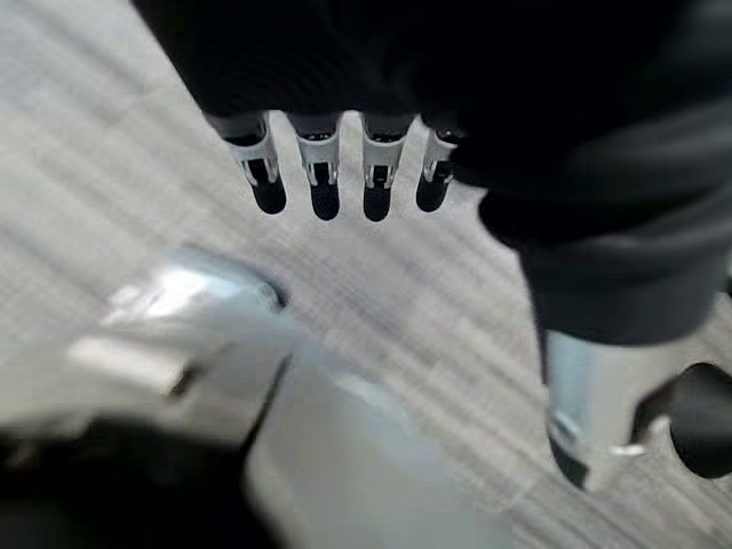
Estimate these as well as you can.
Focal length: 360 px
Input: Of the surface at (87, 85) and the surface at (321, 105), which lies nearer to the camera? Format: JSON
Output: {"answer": "surface at (321, 105)"}
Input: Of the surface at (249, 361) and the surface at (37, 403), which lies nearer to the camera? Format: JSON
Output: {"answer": "surface at (37, 403)"}
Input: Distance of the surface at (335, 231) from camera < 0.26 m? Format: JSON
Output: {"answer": false}
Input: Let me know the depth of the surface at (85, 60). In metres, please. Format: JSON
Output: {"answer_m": 0.549}
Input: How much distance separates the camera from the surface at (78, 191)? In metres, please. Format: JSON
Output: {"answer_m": 0.533}
